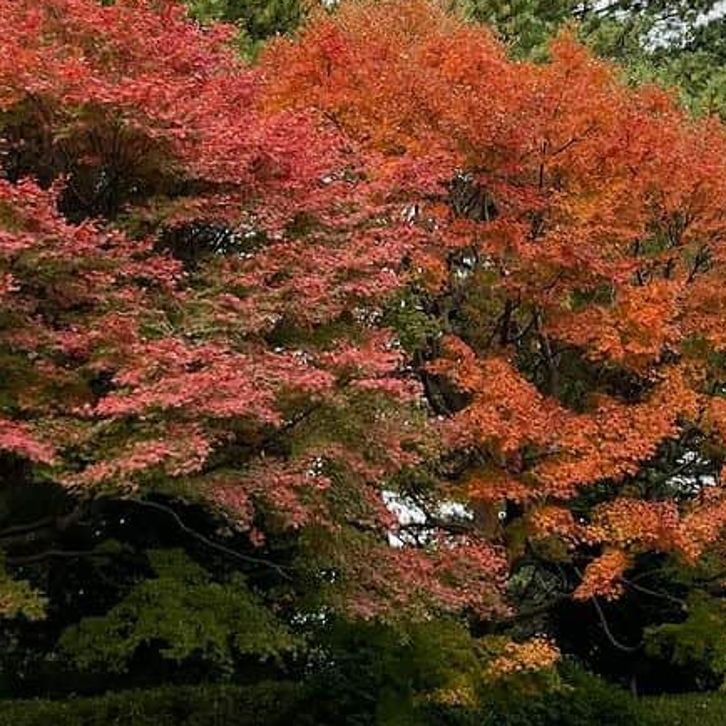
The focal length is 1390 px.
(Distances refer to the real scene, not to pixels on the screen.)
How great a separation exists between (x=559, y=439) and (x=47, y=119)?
430 cm

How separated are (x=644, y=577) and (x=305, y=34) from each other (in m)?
6.88

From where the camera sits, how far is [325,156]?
327 inches

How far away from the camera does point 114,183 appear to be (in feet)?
26.4

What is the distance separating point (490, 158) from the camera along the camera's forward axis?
1027cm

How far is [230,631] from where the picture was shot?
9.44 m

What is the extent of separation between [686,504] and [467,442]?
184 cm

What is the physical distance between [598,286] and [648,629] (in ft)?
10.7

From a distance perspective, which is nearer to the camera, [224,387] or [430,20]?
[224,387]

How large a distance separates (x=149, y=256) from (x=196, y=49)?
134 centimetres

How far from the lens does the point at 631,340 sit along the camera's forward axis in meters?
10.1

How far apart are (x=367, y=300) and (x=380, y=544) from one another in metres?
1.50

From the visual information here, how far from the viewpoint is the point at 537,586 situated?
1529 cm

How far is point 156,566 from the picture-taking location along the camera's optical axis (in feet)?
31.7

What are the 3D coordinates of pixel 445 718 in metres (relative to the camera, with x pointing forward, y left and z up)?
(11.06, -0.66, -2.71)

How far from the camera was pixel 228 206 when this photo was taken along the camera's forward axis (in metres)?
7.81

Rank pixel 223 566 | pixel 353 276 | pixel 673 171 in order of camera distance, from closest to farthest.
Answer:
pixel 353 276 → pixel 673 171 → pixel 223 566

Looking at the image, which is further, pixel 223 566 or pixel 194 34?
pixel 223 566

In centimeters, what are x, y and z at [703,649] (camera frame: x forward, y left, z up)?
(1151, -280, -234)

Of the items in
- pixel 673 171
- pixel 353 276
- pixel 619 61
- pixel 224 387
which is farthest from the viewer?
pixel 619 61

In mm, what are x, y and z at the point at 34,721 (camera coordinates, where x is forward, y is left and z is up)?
(11109, 2438, -2658)

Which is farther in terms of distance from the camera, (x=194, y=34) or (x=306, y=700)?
(x=306, y=700)

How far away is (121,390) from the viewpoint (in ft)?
22.8
